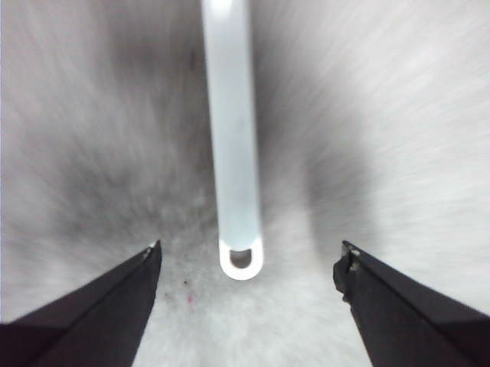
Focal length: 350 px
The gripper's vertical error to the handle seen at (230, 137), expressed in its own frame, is 3.5 cm up.
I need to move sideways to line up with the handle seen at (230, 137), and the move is 1.0 cm to the left.
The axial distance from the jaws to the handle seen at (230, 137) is 4.7 cm.
